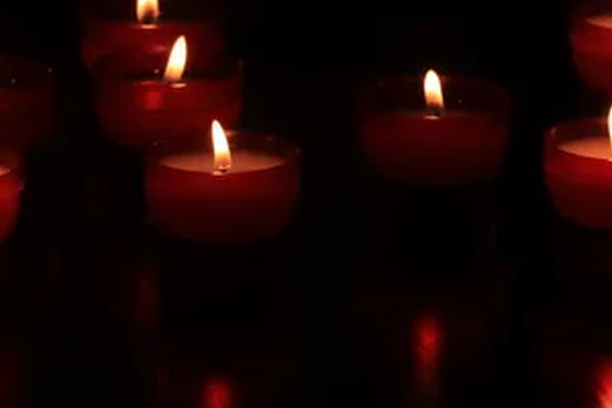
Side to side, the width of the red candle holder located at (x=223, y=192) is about 1.8 in.
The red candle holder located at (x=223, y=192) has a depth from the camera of 39.9 in.
